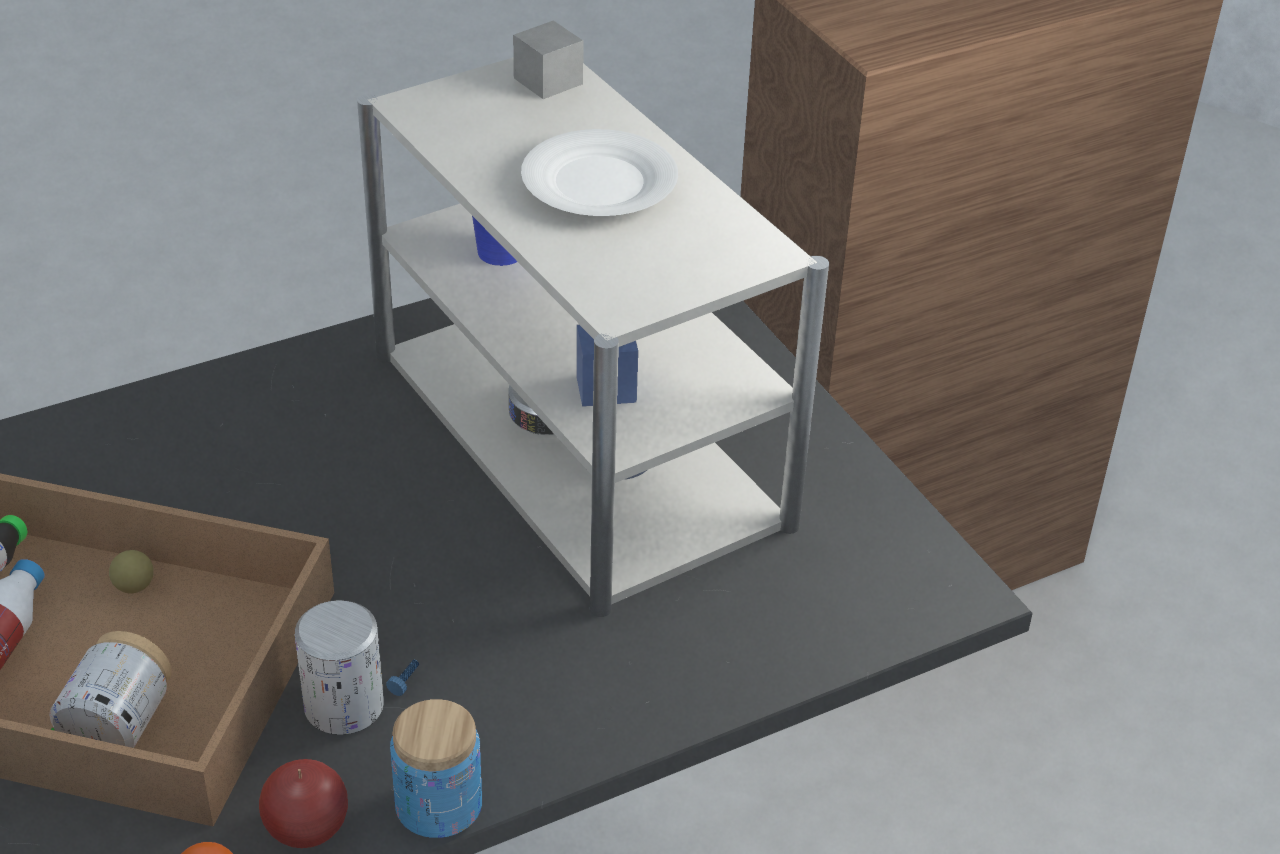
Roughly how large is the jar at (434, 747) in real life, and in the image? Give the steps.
Actual size ≈ 12.3 cm
Endpoints: (432, 699), (439, 837)
Size in pixels = √((439 − 432)² + (837 − 699)²) = 138 px
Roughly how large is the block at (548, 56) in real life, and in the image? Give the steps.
Actual size ≈ 7.9 cm
Endpoints: (548, 22), (548, 96)
Size in pixels = 96 − 22 = 74 px
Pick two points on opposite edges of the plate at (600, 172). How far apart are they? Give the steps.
Actual size ≈ 15.2 cm
Endpoints: (521, 172), (677, 172)
Size in pixels = 677 − 521 = 156 px
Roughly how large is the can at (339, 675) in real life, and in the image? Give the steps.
Actual size ≈ 12.6 cm
Endpoints: (333, 601), (345, 734)
Size in pixels = √((345 − 333)² + (734 − 601)²) = 134 px
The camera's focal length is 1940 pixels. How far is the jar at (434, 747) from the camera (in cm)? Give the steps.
Depth = focal length × actual size / size in pixels = 1940 × 12.3 / 138 = 172.9 cm
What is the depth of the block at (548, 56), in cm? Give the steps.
Depth = focal length × actual size / size in pixels = 1940 × 7.9 / 74 = 207.1 cm
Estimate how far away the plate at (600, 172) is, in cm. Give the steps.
Depth = focal length × actual size / size in pixels = 1940 × 15.2 / 156 = 189.0 cm
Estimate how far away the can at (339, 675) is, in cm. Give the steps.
Depth = focal length × actual size / size in pixels = 1940 × 12.6 / 134 = 182.4 cm
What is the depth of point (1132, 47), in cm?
248.3
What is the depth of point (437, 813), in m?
1.69
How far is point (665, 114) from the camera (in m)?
4.20
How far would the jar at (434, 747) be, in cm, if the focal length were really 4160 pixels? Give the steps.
Depth = focal length × actual size / size in pixels = 4160 × 12.3 / 138 = 370.8 cm
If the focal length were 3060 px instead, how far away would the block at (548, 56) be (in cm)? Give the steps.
Depth = focal length × actual size / size in pixels = 3060 × 7.9 / 74 = 326.7 cm
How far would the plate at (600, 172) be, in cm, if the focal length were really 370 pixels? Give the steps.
Depth = focal length × actual size / size in pixels = 370 × 15.2 / 156 = 36.1 cm
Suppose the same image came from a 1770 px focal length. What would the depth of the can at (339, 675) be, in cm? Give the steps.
Depth = focal length × actual size / size in pixels = 1770 × 12.6 / 134 = 166.4 cm
